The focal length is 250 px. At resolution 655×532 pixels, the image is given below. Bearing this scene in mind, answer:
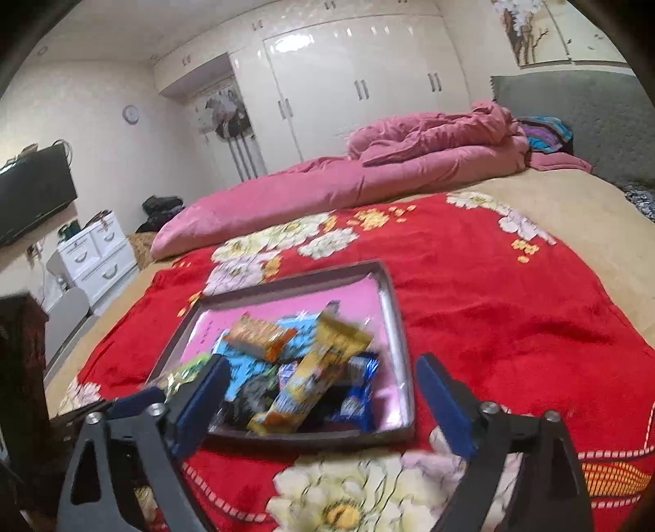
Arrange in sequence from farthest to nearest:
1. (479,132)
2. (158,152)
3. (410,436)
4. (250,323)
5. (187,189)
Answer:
(187,189) > (158,152) > (479,132) > (250,323) > (410,436)

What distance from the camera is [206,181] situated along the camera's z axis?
2.856 meters

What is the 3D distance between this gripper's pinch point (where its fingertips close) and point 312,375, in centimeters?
4.0

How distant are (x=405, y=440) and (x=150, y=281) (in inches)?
31.38

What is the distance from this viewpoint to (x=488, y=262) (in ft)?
0.924

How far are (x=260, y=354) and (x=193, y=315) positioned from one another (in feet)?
0.564

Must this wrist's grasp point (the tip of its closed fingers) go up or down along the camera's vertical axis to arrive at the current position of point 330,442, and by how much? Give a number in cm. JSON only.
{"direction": "down", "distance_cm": 8.0}

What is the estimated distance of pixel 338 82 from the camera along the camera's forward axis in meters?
1.891

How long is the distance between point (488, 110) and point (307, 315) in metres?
0.966

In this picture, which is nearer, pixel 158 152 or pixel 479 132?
pixel 479 132

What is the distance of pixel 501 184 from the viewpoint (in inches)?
23.29

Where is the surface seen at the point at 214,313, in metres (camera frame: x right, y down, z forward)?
(-0.178, 0.043, 0.379)

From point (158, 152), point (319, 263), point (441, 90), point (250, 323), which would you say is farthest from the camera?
point (158, 152)

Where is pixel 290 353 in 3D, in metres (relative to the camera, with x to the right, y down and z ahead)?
(-0.038, 0.074, 0.270)

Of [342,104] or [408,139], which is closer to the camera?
[408,139]

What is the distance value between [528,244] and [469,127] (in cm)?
61.5

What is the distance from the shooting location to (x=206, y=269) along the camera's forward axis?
0.513 metres

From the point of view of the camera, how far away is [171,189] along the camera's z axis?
221.9 centimetres

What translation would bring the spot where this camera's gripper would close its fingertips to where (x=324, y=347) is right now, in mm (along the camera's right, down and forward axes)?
(-1, 3, 31)

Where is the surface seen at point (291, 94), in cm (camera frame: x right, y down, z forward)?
(-34.0, -194.3, 198.3)

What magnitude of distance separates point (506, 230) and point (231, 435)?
0.458 meters

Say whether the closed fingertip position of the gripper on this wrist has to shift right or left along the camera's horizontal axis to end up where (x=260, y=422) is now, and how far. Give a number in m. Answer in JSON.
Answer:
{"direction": "left", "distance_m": 0.051}

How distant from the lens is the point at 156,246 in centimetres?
78.4

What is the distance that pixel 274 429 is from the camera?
6.58 inches

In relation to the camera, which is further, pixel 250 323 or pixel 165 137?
pixel 165 137

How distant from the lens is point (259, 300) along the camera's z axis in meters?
0.370

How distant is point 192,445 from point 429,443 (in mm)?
162
